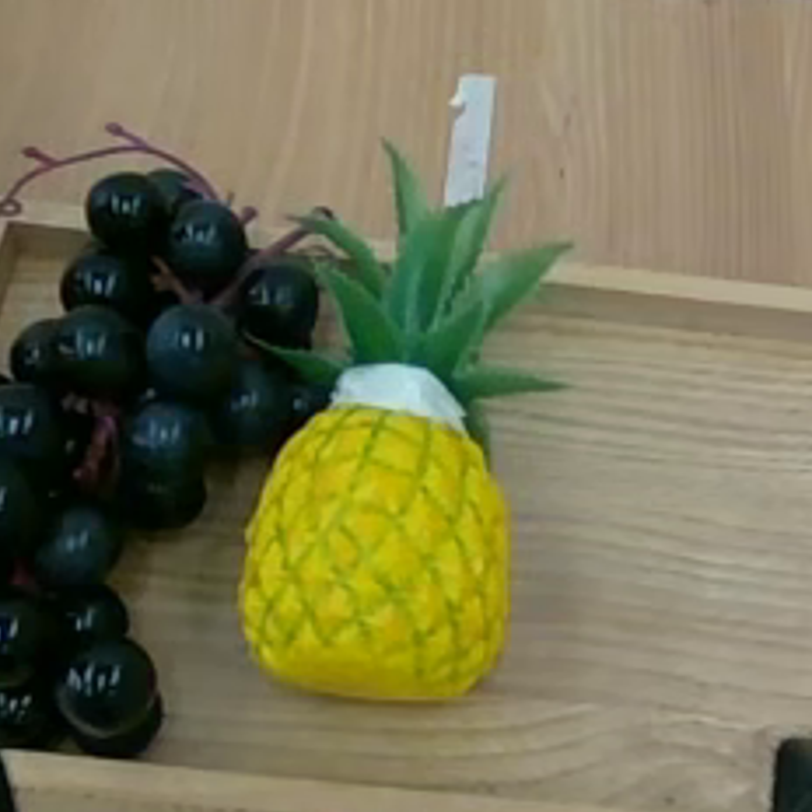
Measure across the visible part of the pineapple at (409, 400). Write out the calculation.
Real size ~ 11.3 cm
Edges: (356, 695), (445, 209)
Size in the image = sqrt((445 - 356)**2 + (695 - 209)**2) = 494 px
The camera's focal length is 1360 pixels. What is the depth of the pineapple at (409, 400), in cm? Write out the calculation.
Distance = focal length * real size / size in the image = 1360 * 11.3 / 494 = 31.1 cm
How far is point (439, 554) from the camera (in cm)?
28.8
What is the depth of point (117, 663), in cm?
28.3
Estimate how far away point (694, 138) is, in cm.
43.9
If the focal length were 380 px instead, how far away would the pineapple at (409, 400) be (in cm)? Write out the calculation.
Distance = focal length * real size / size in the image = 380 * 11.3 / 494 = 8.7 cm
